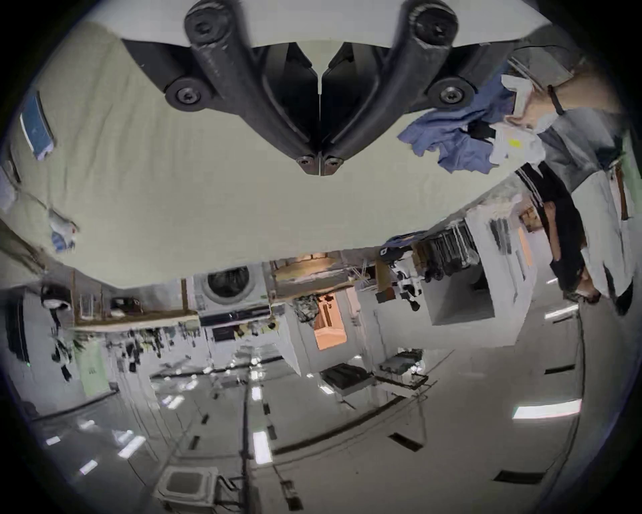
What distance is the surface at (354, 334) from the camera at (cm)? 666 cm.
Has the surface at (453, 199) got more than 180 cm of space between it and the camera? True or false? False.
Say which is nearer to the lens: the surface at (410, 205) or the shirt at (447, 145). The shirt at (447, 145).
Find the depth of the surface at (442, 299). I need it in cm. 495 cm.
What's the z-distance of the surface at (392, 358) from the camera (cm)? 575 cm.
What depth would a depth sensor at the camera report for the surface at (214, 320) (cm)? 125 cm.
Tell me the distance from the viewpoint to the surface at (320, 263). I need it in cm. 201 cm.
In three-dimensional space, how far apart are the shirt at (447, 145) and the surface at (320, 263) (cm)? 169 cm.
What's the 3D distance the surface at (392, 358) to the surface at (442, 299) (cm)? 266 cm.
